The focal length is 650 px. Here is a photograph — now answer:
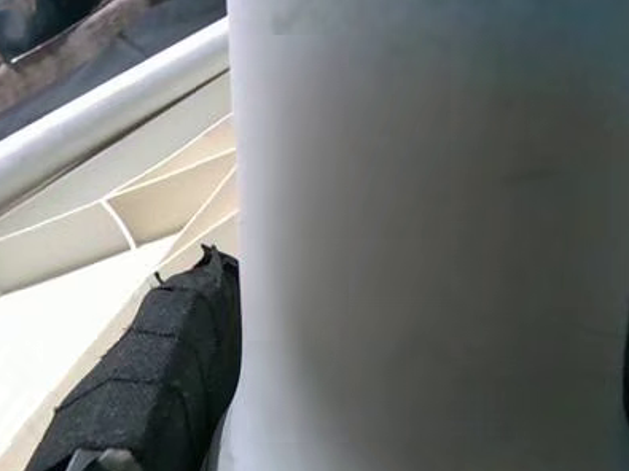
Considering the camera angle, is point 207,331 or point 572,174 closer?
point 572,174

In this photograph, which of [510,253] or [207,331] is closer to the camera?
[510,253]

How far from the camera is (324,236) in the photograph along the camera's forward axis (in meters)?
0.058

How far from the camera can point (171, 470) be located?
0.218 feet

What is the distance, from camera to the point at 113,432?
0.063 metres

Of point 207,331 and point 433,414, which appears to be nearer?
point 433,414

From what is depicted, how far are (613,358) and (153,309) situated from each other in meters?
0.052

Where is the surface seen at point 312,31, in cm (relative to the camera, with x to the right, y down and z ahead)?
(0.0, -1.8, 5.6)

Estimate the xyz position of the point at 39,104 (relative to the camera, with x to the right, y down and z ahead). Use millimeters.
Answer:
(-299, -144, 719)

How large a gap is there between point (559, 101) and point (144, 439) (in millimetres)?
49

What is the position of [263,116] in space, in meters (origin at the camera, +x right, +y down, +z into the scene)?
(-0.005, -0.011, 0.060)

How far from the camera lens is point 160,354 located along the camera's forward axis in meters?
0.072

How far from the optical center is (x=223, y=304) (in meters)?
0.086

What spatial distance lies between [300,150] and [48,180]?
407 millimetres

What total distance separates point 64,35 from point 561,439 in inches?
44.72

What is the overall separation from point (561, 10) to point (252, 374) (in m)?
0.044

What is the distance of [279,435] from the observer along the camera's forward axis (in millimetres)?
62

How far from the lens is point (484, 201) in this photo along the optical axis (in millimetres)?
55

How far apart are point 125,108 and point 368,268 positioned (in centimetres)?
39.5

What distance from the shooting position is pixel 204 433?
7.4cm

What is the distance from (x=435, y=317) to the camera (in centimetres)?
5.6
